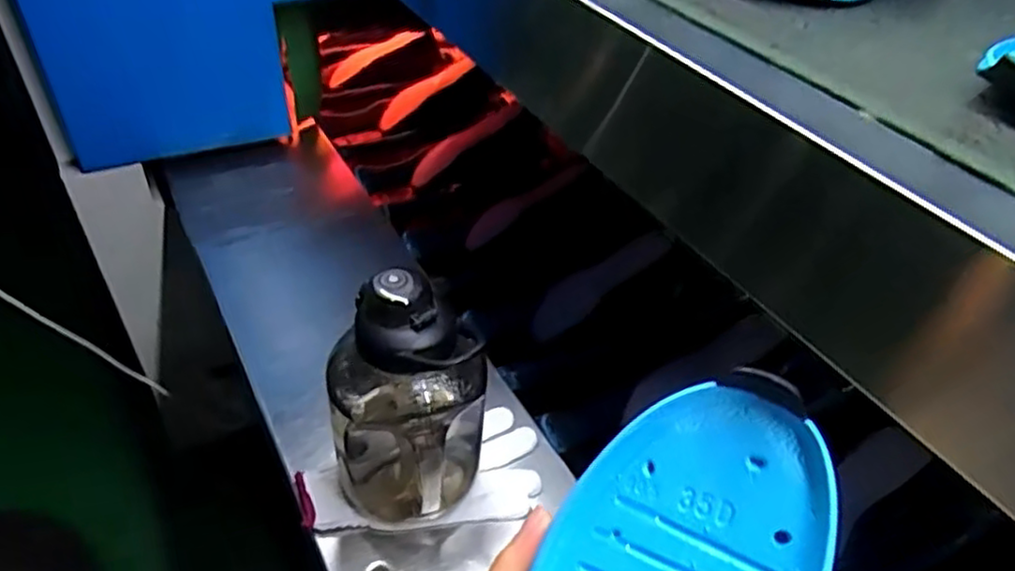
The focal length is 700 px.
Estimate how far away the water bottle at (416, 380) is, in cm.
56.8
